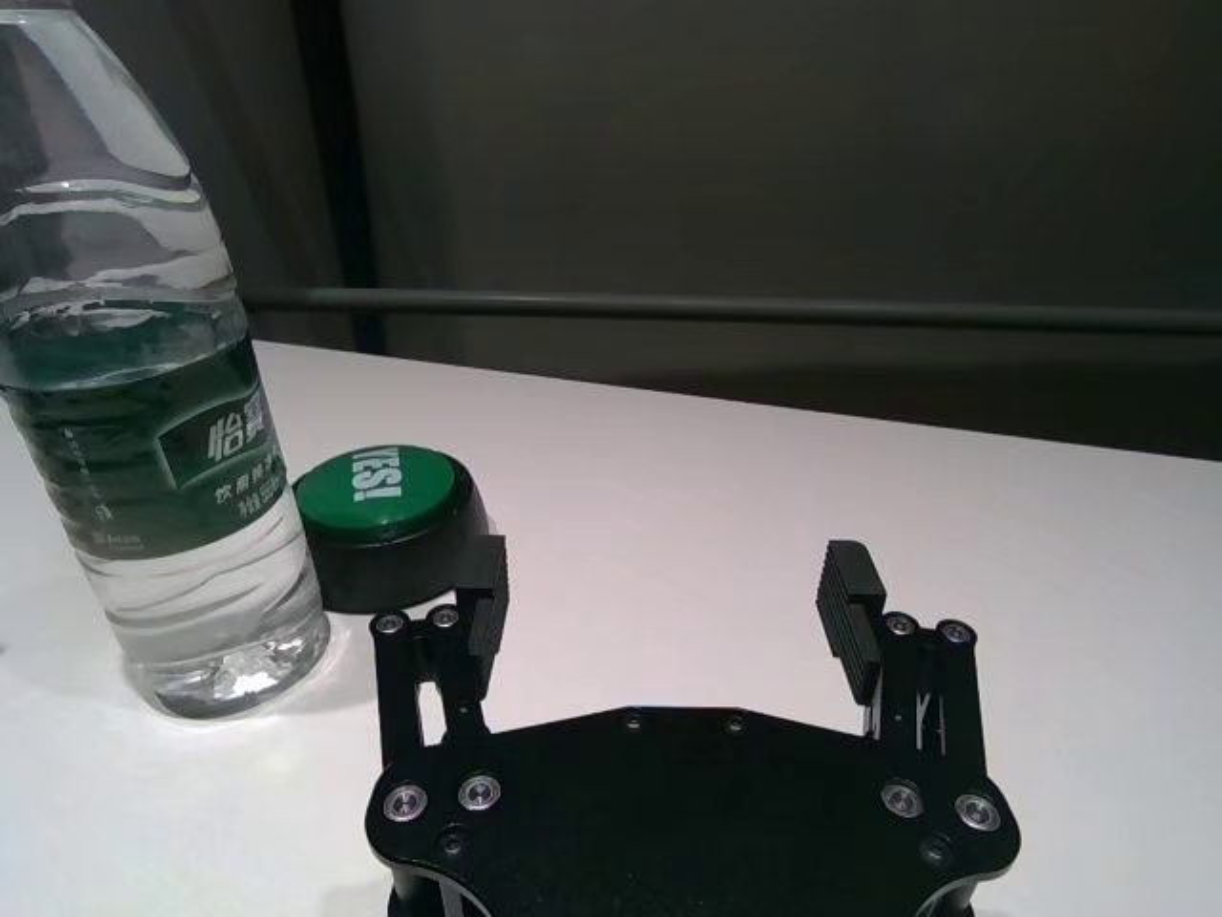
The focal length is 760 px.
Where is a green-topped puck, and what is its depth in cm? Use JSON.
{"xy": [392, 514], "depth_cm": 26.7}
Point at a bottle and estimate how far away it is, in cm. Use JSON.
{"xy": [128, 373], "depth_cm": 18.2}
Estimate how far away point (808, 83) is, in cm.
59.0
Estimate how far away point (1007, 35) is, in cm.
53.7
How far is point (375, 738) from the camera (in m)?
0.238
